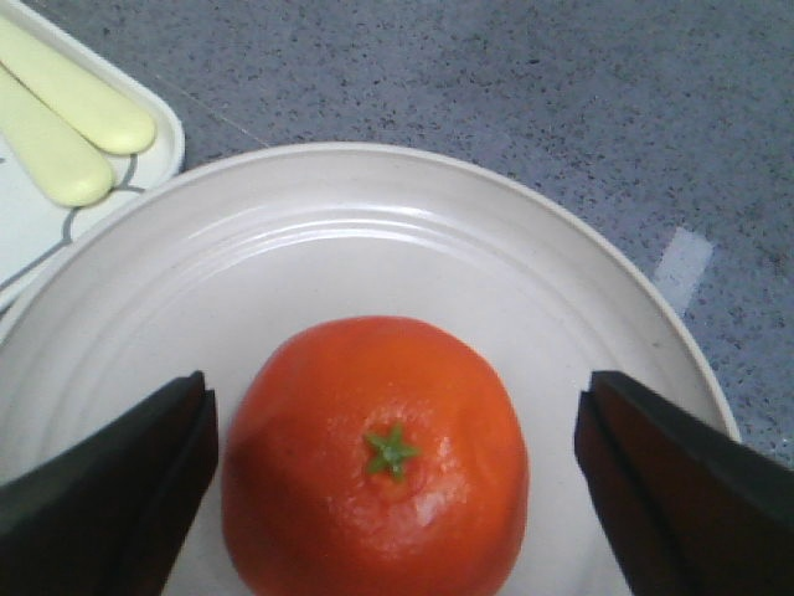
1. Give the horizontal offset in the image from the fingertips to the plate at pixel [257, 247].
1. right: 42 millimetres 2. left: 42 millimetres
2
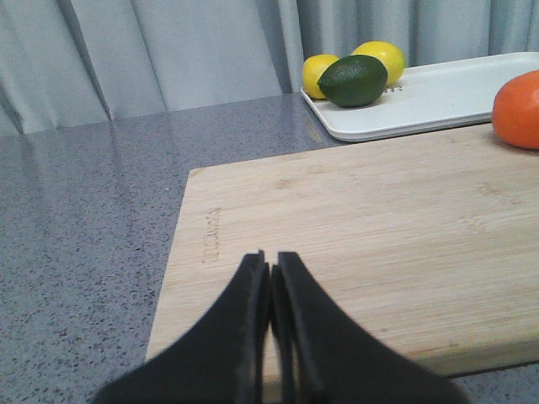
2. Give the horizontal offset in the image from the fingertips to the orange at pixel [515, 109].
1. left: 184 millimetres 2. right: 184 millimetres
2
